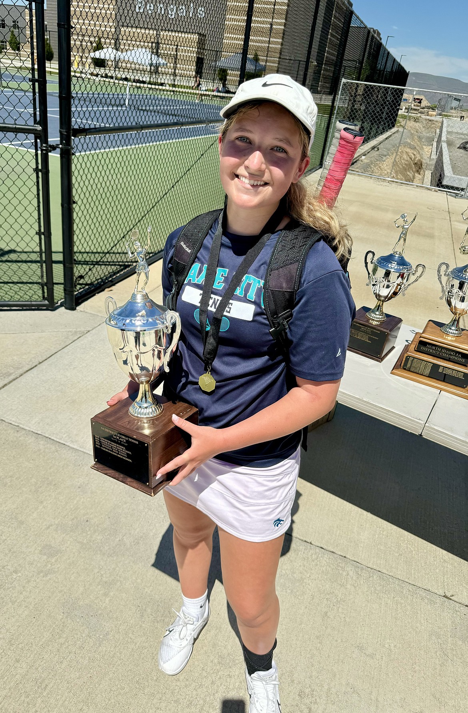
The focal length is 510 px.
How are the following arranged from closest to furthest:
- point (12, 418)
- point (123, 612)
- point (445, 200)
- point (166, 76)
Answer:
point (123, 612), point (12, 418), point (166, 76), point (445, 200)

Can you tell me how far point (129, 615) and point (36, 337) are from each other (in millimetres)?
2780

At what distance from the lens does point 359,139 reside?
2.53 metres

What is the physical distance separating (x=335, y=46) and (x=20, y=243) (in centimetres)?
1013

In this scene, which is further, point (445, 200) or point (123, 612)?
point (445, 200)

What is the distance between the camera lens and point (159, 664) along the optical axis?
6.76 ft

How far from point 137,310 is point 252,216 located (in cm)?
44

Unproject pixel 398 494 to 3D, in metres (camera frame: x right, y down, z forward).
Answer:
(1.03, 0.87, 3.20)

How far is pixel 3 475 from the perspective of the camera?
291cm

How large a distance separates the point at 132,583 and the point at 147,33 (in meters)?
6.33

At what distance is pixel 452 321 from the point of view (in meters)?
2.71

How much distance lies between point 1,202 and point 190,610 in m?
7.39

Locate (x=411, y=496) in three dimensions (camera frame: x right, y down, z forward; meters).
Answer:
(1.11, 0.88, 3.20)

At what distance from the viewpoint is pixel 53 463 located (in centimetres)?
305

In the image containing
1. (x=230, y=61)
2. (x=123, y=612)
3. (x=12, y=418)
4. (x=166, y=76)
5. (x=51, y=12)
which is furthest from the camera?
(x=166, y=76)

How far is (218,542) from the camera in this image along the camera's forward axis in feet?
8.93

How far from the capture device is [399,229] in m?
9.76

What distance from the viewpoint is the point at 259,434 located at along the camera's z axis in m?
1.45

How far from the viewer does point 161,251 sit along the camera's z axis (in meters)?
6.83

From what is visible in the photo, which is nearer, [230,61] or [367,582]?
[367,582]

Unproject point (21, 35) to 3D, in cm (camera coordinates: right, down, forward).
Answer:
(-181, -272, 432)

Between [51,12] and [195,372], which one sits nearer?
[195,372]

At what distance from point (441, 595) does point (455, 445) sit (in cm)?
83
